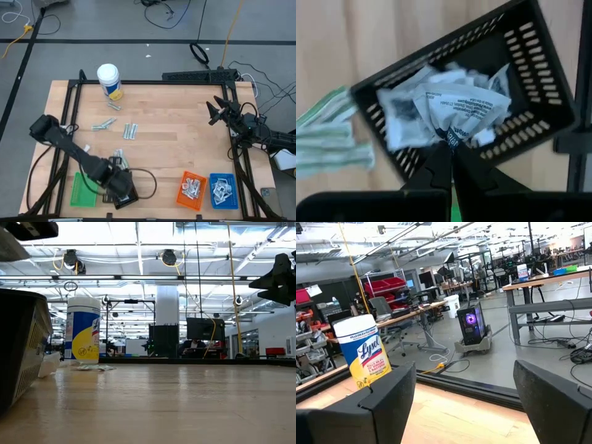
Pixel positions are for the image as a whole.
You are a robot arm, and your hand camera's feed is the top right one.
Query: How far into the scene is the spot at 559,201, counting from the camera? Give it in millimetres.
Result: 36
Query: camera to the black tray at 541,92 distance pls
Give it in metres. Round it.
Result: 0.18
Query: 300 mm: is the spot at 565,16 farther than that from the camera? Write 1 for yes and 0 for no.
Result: 0
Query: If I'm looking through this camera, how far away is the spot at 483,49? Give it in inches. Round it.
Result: 8
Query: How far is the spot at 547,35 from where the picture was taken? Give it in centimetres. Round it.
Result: 15
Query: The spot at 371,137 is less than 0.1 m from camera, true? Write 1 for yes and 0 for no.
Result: 0
